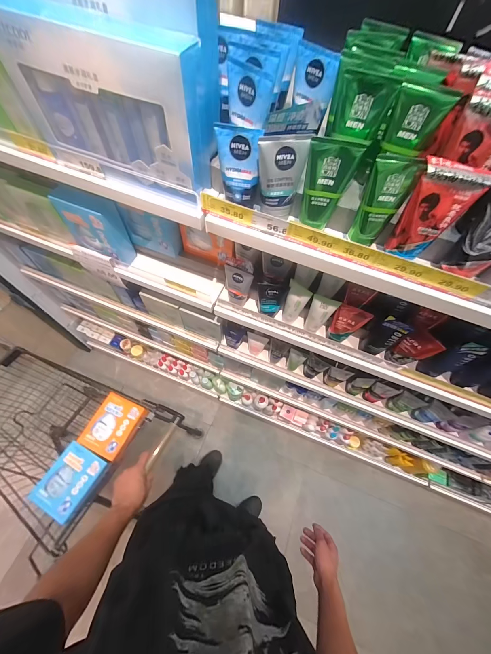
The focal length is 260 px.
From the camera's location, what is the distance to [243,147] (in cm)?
36.5

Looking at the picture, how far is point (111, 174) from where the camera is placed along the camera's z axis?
0.476m

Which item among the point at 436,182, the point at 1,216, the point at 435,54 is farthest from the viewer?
the point at 1,216

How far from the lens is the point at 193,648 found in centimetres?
24.5

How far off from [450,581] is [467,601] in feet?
0.274

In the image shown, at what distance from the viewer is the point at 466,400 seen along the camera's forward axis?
64.6 cm

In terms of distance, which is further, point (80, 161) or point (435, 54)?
point (80, 161)

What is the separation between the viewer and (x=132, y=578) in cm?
36.2

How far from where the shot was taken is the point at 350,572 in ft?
4.349

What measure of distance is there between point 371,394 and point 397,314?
40.2cm

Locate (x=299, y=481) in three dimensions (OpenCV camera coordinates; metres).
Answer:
(0.299, 0.856, 1.467)

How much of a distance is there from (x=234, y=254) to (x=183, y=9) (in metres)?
0.406

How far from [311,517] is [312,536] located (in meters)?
0.784

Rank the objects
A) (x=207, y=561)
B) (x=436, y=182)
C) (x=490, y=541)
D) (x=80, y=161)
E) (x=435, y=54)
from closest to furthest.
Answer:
(x=436, y=182) → (x=435, y=54) → (x=207, y=561) → (x=80, y=161) → (x=490, y=541)

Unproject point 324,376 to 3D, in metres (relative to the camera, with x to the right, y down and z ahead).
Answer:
(0.279, 0.175, 0.934)

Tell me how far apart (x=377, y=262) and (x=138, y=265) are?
63.9 cm

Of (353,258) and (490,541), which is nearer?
(353,258)

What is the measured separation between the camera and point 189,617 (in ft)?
0.933

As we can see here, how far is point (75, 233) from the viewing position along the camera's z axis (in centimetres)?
71.5

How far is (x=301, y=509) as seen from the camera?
4.679 ft

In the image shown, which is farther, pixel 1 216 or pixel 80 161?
pixel 1 216

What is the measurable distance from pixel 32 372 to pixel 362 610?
186.4 cm

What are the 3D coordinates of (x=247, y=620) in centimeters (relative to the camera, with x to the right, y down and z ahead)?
(0.2, 32.3, 29.1)
